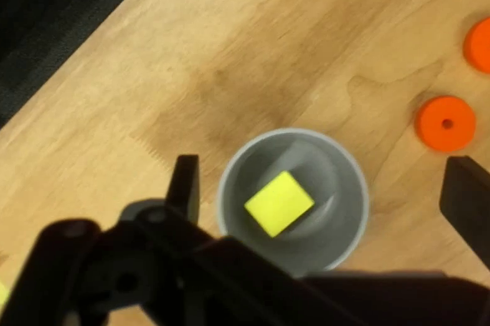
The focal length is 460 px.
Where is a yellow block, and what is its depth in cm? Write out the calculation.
Position in the image: (279, 203)
Endpoints: (257, 222), (301, 186)
Size in pixels = √((301 - 257)² + (222 - 186)²) = 57 px
Actual size ≈ 3.6 cm
Distance from the camera = focal length × actual size / size in pixels = 460 × 3.6 / 57 = 29.1 cm
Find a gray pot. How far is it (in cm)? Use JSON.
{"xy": [332, 216], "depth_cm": 29.9}
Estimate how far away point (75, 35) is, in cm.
112.4
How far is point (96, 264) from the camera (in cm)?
10.3
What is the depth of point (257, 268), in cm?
8.9
